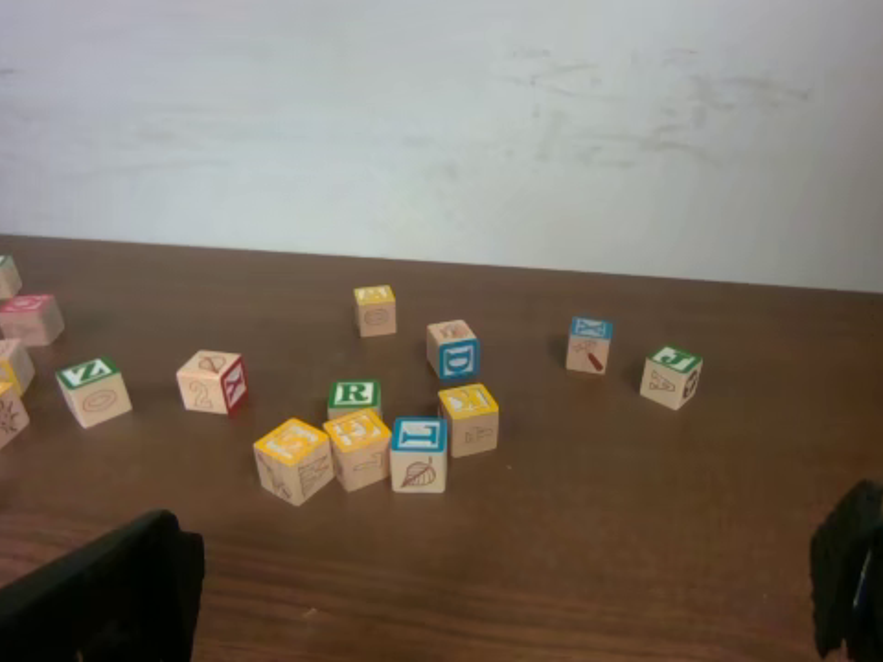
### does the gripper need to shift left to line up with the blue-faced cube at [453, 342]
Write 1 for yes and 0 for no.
1

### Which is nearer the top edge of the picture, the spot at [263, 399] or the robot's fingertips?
The spot at [263, 399] is nearer the top of the picture than the robot's fingertips.

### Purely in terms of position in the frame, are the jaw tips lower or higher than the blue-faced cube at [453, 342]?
In the frame, the jaw tips appear lower than the blue-faced cube at [453, 342].

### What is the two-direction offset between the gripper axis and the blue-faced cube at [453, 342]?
The gripper should go 2.1 centimeters left and 11.9 centimeters down.

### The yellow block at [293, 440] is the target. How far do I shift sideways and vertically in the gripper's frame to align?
The alignment correction needed for the yellow block at [293, 440] in gripper coordinates is 10.4 centimeters left and 12.3 centimeters down.

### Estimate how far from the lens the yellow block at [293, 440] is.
I'd estimate 33.2 centimeters.

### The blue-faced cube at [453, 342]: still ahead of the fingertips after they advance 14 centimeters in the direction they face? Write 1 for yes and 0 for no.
1

